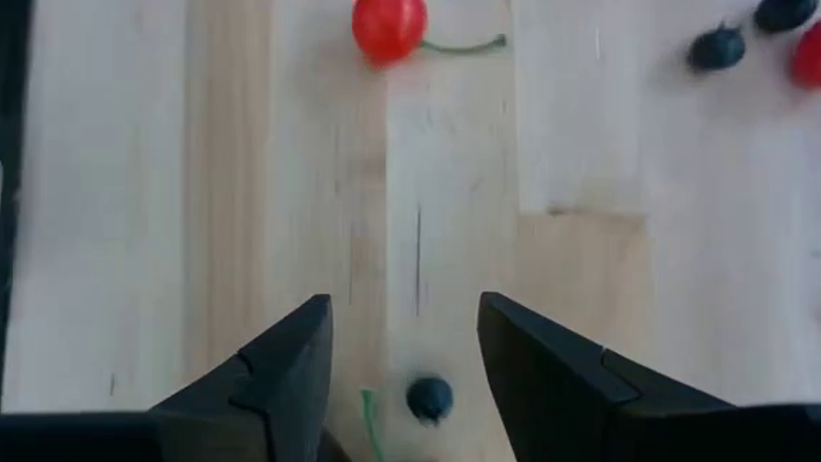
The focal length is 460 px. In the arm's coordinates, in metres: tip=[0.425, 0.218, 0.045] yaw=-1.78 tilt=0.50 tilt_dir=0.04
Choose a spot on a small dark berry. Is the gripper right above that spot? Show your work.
Small dark berry: at (430, 399)
Going straight down, the gripper lands at: (422, 314)
Error right in the image: about 0.003 m
Error up in the image: about -0.028 m
Image right, in the arm's axes = (cos(yaw), sin(yaw)) = (cos(-1.78), sin(-1.78)) = (-0.208, -0.978)
Image up, in the arm's axes = (-sin(yaw), cos(yaw)) = (0.978, -0.208)
Move = error right * image right + error up * image up = 0.003 * (-0.208, -0.978) + (-0.028) * (0.978, -0.208) = (-0.028, 0.003) m
Target = tip + move = (0.425, 0.218) + (-0.028, 0.003) = (0.397, 0.221) m
Length of the move = sqrt((-0.028)^2 + 0.003^2) = 0.028 m
Lined up (within 0.02 m)? 0.028 >= 0.02, so no
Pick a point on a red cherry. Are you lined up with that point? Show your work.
Red cherry: at (389, 21)
Going straight down, the gripper lands at: (422, 314)
Error right in the image: about -0.009 m
Error up in the image: about 0.095 m
Image right, in the arm's axes = (cos(yaw), sin(yaw)) = (cos(-1.78), sin(-1.78)) = (-0.208, -0.978)
Image up, in the arm's axes = (-sin(yaw), cos(yaw)) = (0.978, -0.208)
Move = error right * image right + error up * image up = -0.009 * (-0.208, -0.978) + 0.095 * (0.978, -0.208) = (0.095, -0.011) m
Target = tip + move = (0.425, 0.218) + (0.095, -0.011) = (0.520, 0.207) m
Length of the move = sqrt(0.095^2 + (-0.011)^2) = 0.096 m
Lined up (within 0.02 m)? 0.096 >= 0.02, so no
